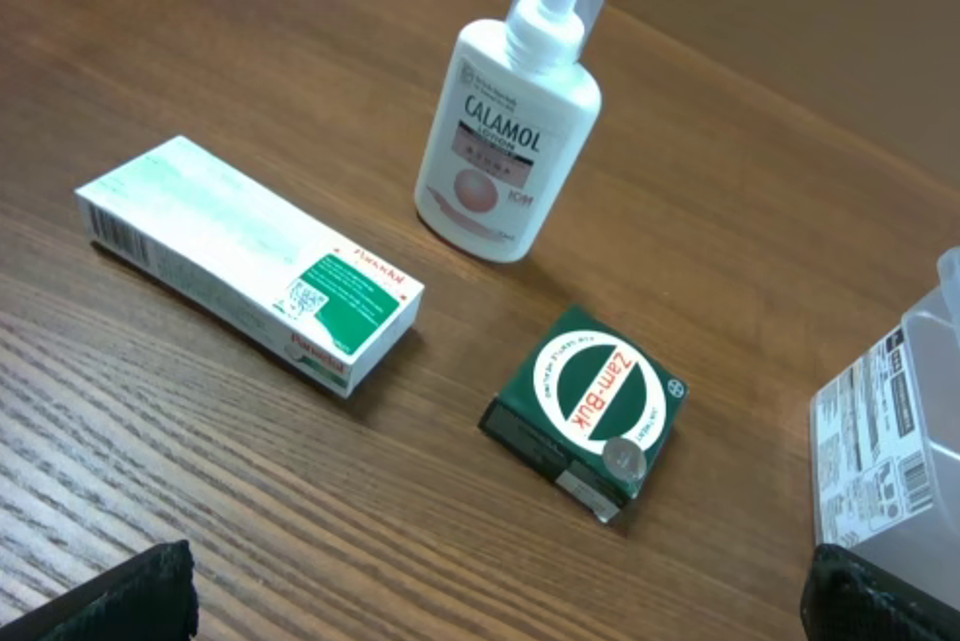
The lateral correction needed for the white-and-green carton at column 180, row 213 is to the left.
To be level with the white-and-green carton at column 180, row 213, the gripper must still advance 16.0 centimetres.
Measured sideways from the fingers, the position of the Calamol bottle is 0.7 centimetres to the right.
The axial distance from the jaws to the green Zam-Buk box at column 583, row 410 is 13.6 centimetres.
The lateral correction needed for the green Zam-Buk box is to the right.
For the fingertips to be even with the Calamol bottle, the arm must advance 18.7 centimetres.
